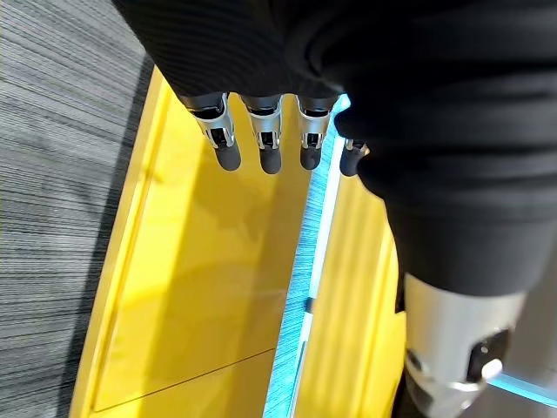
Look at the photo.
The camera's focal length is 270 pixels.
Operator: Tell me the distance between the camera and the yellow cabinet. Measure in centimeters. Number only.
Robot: 46.5
